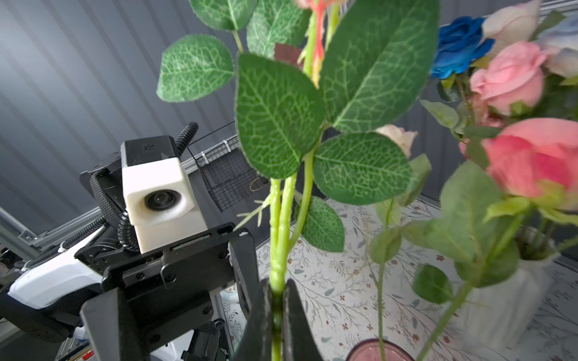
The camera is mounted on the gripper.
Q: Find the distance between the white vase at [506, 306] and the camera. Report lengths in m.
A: 0.307 m
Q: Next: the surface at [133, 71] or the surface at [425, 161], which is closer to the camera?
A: the surface at [425, 161]
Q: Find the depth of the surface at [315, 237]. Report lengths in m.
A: 0.108 m
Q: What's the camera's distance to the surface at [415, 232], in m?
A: 0.242 m
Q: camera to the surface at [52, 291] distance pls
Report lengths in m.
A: 0.291 m
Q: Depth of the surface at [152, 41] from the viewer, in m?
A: 0.484 m
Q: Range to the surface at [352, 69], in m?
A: 0.061 m
